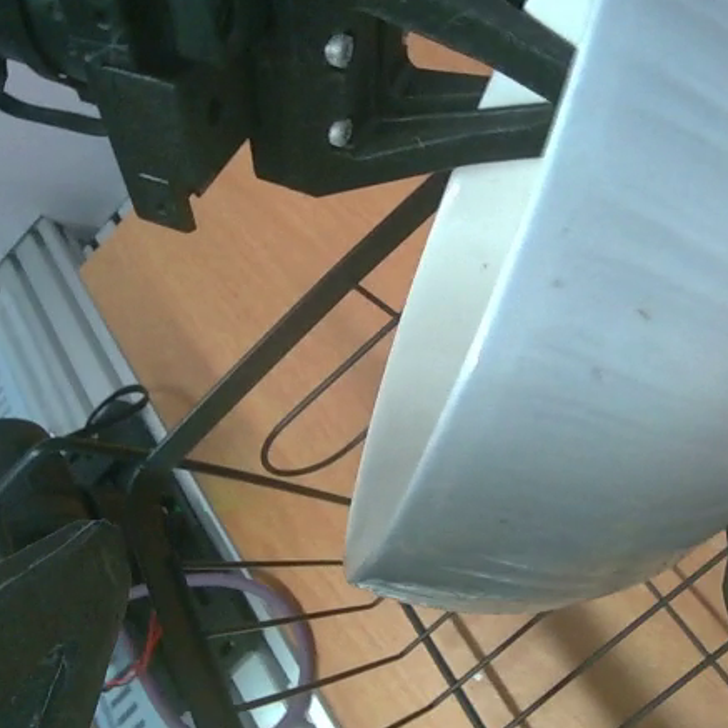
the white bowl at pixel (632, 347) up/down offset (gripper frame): 38 millimetres up.
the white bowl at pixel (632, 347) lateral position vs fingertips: 23 millimetres right.
